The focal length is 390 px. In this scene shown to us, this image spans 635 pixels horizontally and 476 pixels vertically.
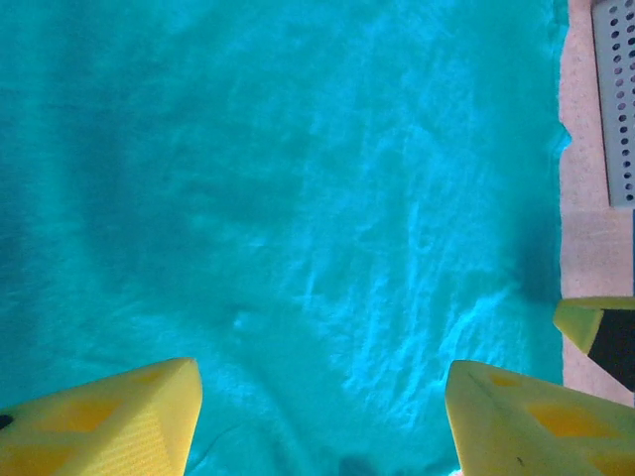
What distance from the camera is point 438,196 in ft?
0.88

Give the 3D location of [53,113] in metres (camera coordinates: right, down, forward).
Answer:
(-0.090, -0.042, 0.130)

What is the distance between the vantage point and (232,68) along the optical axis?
17.3cm

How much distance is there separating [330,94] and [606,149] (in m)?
0.49

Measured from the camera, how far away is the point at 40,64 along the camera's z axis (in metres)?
0.13

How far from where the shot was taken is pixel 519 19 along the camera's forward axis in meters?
0.36

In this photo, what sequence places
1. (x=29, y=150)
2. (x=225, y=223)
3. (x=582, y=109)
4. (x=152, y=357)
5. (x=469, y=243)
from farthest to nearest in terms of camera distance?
(x=582, y=109), (x=469, y=243), (x=225, y=223), (x=152, y=357), (x=29, y=150)

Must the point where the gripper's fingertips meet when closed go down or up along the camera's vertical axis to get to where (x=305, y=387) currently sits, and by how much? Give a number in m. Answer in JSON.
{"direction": "down", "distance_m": 0.040}

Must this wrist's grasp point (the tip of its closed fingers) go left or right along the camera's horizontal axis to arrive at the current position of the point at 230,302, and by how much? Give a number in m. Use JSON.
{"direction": "left", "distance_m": 0.039}

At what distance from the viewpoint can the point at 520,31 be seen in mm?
361

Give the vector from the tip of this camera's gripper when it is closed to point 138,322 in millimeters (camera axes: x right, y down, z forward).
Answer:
(-68, -2, 51)

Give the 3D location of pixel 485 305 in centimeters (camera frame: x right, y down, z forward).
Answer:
(13.3, 5.4, 30.5)

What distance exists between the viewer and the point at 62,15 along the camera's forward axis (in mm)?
133

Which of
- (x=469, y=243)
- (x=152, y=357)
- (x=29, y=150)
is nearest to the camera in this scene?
(x=29, y=150)

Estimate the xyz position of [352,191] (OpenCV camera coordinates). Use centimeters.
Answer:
(2.0, -2.6, 21.7)

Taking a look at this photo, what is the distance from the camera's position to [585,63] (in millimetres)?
480

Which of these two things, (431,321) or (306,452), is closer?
(306,452)

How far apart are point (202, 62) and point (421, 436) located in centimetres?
24.7

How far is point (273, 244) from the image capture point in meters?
0.18

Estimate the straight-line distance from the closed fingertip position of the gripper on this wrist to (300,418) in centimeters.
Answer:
10.9

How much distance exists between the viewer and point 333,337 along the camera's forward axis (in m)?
0.20

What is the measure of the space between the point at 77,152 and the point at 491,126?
0.992 feet

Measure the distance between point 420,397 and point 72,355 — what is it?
20.1cm

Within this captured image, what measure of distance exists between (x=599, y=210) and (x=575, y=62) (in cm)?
18.8

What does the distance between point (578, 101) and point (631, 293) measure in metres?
0.32

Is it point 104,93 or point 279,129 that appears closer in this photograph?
point 104,93
